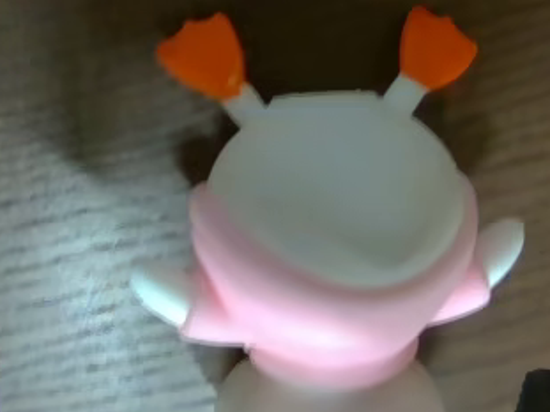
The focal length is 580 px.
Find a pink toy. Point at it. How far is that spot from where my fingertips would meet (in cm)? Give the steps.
Where the fingertips would meet: at (249, 409), depth ≈ 9.5 cm
Pink toy: at (349, 260), depth ≈ 9.2 cm
Forward = object depth - fingertip depth = 9.2 - 9.5 = -0.3 cm
Right of the fingertips ≈ 1.6 cm
Down from the fingertips ≈ -2.5 cm
Straight-line distance = √(forward² + right² + down²) = √((-0.3)² + 1.6² + (-2.5)²) = 3.0 cm
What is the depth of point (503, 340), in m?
0.153
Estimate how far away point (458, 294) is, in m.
0.108
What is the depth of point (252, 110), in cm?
10.9
